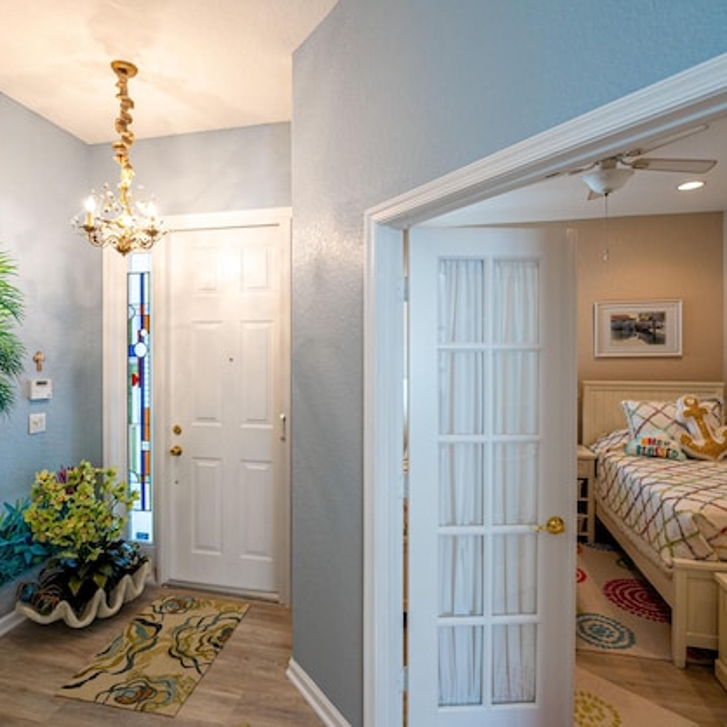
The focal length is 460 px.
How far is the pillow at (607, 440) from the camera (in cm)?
413.3
